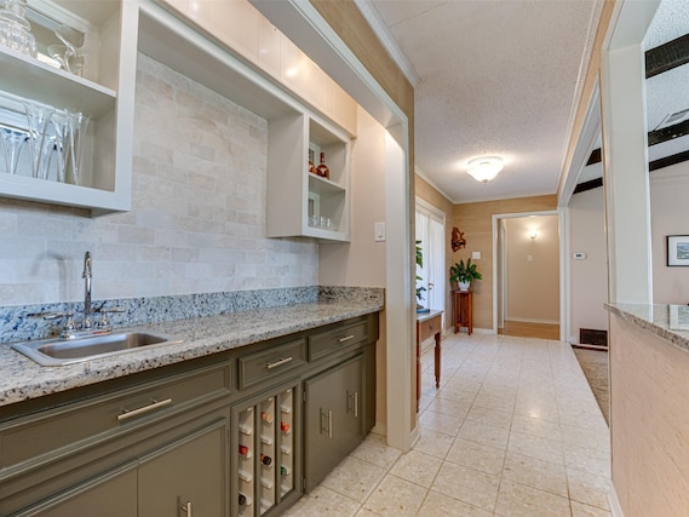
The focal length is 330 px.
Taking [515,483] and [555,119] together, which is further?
[555,119]

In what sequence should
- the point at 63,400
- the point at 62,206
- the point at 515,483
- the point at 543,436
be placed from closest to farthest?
the point at 63,400 → the point at 62,206 → the point at 515,483 → the point at 543,436

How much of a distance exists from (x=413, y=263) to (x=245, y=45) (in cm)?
156

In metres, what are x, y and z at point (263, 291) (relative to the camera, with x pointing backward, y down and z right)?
(-2.00, 0.20, -0.50)

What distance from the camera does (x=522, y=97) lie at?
259 cm

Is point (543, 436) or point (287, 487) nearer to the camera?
point (287, 487)

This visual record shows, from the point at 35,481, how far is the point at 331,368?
1.24 meters

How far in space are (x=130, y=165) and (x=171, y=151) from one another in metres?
0.44

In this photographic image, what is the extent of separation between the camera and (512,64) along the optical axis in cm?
218

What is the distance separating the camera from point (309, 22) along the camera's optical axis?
1244mm

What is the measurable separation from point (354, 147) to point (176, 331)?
1722 millimetres

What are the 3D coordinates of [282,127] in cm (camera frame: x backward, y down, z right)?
(-203, -81, -39)

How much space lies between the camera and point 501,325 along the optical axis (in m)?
6.74

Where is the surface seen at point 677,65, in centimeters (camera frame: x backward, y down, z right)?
(-221, -123, 211)

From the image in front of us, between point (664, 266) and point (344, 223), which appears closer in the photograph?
point (344, 223)

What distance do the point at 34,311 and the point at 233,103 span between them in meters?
1.37

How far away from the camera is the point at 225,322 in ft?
4.82

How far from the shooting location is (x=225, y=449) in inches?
47.2

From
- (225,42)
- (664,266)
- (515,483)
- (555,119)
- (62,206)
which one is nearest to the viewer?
(62,206)

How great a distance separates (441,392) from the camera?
3104 mm

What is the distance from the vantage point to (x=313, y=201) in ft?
7.97

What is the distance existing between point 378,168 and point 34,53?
1750mm

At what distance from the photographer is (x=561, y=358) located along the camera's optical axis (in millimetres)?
4319
